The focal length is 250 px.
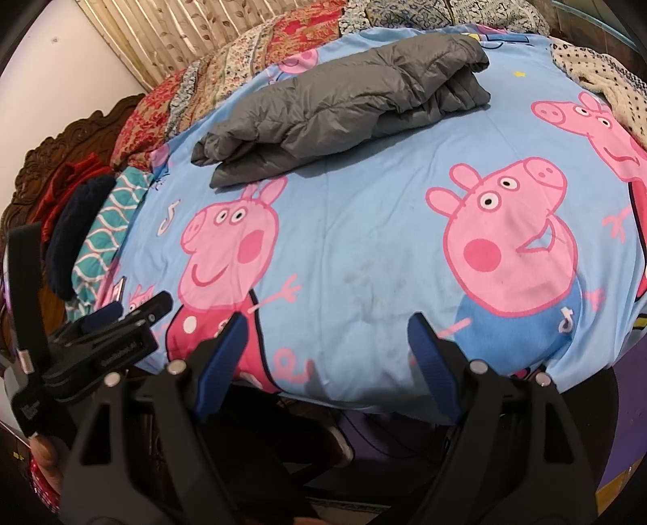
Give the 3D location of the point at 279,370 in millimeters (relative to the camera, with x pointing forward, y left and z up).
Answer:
(205, 43, -104)

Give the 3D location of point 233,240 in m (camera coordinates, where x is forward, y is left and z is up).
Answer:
(0.329, 0.130, 0.021)

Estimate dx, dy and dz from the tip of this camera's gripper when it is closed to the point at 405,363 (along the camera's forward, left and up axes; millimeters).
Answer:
(38, -57, -44)

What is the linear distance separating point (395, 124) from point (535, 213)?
198mm

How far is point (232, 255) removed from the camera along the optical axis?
1.023 ft

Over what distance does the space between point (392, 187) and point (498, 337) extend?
18.2 centimetres

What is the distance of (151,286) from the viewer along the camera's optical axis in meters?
0.378

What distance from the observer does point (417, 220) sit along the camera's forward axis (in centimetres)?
22.1

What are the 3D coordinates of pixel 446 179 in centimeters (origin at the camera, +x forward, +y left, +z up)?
(22.8, -12.3, 7.9)

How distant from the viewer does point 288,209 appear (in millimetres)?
314

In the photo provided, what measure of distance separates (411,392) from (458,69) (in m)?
0.350

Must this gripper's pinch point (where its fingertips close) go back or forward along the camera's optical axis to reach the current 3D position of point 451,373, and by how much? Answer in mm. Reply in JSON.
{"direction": "back", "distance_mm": 59}

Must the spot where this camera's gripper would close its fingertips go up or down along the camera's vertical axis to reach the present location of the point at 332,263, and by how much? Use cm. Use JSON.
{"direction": "up", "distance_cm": 2.8}

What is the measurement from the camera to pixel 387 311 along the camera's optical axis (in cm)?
19.2

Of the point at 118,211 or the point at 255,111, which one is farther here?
the point at 118,211

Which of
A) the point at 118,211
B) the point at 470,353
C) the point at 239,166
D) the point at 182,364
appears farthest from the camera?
the point at 118,211

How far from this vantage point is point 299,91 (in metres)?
0.296

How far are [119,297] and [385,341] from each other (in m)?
0.606

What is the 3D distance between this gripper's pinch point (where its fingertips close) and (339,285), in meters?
0.096

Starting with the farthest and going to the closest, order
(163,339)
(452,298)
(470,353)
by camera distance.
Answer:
(163,339) → (452,298) → (470,353)

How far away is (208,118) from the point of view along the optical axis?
62.1cm

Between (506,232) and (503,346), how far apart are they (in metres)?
0.094

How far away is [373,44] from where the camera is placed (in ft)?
1.432

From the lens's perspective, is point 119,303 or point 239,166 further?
point 239,166

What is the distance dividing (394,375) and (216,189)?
420mm

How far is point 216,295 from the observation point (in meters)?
0.284

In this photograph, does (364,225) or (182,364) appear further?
(364,225)
